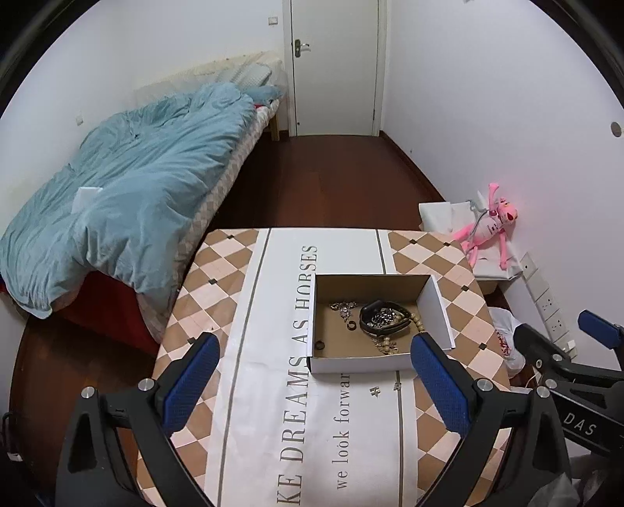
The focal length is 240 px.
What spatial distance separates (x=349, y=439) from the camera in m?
0.24

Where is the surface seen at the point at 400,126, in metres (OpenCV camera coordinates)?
(0.746, -1.193, 1.711)

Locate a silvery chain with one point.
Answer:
(343, 308)

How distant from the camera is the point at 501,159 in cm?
69.8

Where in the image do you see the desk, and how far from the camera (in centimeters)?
(429, 265), 43.0 centimeters

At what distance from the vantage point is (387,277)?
12.94 inches

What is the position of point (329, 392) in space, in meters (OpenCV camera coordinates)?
(0.022, 0.169, 0.285)

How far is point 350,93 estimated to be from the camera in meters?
1.87

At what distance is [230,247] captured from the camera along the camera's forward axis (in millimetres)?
470

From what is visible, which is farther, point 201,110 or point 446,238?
point 201,110

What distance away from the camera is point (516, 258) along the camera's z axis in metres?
0.69

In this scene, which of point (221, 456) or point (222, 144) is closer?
point (221, 456)

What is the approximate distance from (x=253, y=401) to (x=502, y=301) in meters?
1.02

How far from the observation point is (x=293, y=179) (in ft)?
5.11

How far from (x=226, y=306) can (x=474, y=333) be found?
42.2 centimetres

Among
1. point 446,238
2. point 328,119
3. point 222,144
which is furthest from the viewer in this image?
point 328,119

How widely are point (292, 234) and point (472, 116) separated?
1.09 metres

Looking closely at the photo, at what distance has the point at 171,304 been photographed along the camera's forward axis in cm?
42.0

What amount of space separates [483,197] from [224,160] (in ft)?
3.48
